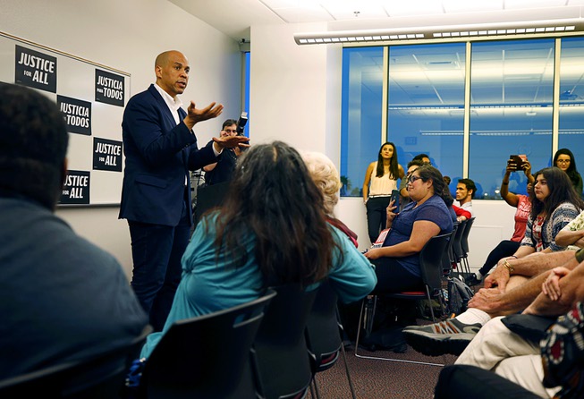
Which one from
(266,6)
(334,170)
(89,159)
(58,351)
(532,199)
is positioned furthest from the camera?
(266,6)

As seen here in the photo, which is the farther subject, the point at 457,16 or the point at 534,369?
the point at 457,16

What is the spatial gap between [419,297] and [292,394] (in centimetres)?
198

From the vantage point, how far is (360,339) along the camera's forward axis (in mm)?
3797

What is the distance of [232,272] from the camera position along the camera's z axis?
5.03 feet

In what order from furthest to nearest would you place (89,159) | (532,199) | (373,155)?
(373,155)
(89,159)
(532,199)

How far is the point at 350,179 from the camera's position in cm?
847

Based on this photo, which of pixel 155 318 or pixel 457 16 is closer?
pixel 155 318

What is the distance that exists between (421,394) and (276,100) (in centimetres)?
551

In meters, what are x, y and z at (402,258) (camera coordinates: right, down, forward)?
(0.71, 0.38, 3.54)

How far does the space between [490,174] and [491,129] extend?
2.14ft

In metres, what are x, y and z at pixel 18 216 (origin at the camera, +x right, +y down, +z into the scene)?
(-0.42, 0.03, 0.85)

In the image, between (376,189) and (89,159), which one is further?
(376,189)

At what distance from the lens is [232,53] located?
27.0 feet

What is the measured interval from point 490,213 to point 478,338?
19.8ft

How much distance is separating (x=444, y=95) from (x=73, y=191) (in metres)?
5.57

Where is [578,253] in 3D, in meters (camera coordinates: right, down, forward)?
(1.16, 0.22, 2.23)

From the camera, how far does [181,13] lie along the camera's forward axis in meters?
6.77

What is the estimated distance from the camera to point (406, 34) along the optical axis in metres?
6.20

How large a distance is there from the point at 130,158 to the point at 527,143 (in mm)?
6431

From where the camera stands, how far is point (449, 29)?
611 cm

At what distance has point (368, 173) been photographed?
8.04 meters

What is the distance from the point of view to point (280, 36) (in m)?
7.66
